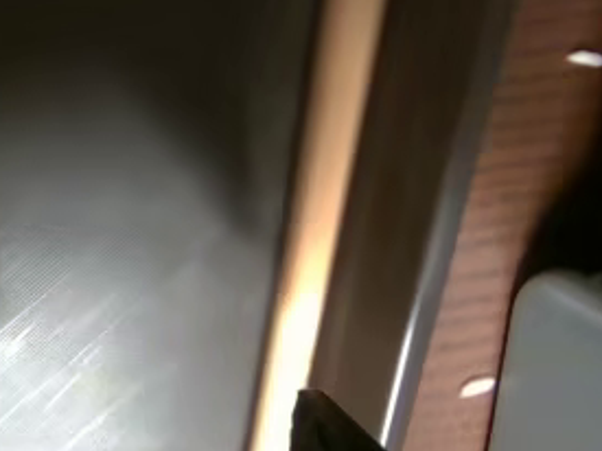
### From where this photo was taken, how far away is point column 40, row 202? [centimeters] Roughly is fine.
About 10cm.

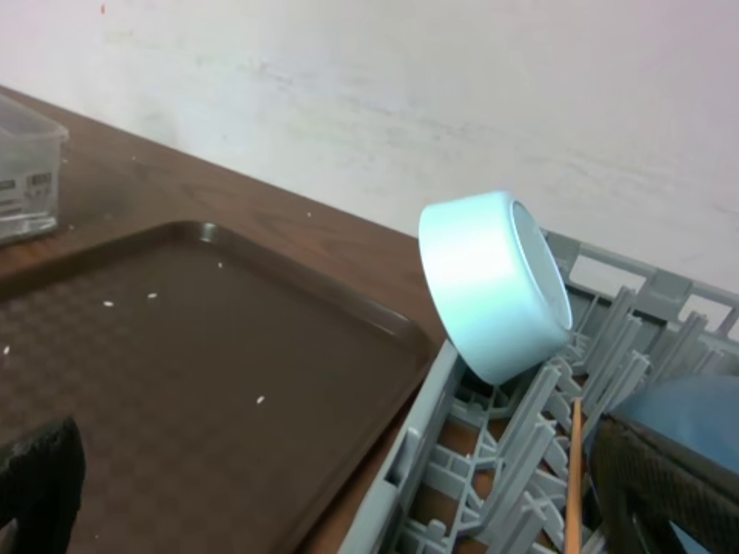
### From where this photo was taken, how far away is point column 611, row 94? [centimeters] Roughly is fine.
About 52cm.

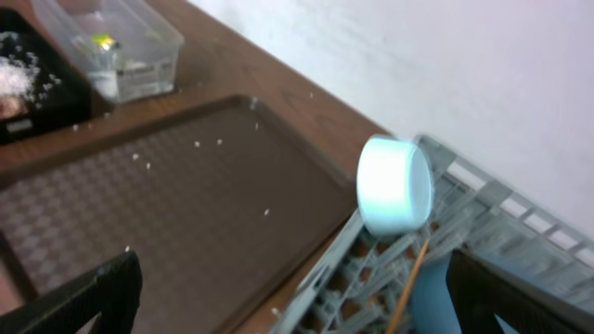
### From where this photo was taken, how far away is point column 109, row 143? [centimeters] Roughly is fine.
About 41cm.

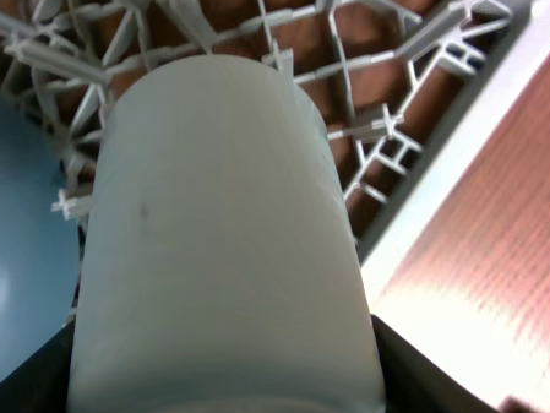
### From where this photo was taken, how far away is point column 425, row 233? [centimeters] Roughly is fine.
About 27cm.

